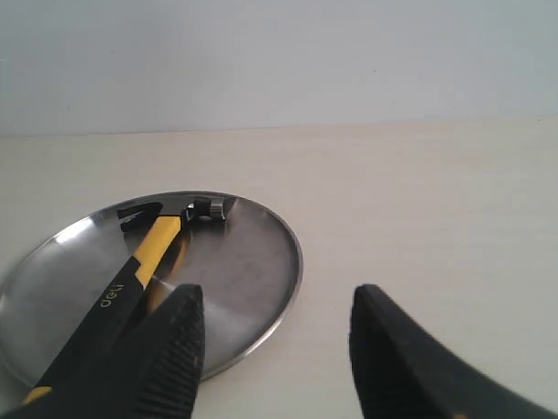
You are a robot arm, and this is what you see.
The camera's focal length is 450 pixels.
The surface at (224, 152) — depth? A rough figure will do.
It's roughly 63 cm from the lens.

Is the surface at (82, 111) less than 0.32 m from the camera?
No.

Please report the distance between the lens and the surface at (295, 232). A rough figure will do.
46 cm, roughly.

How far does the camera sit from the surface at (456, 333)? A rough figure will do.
It's about 34 cm away.

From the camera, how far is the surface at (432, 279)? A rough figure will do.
Maybe 39 cm.

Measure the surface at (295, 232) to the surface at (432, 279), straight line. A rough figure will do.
I get 14 cm.

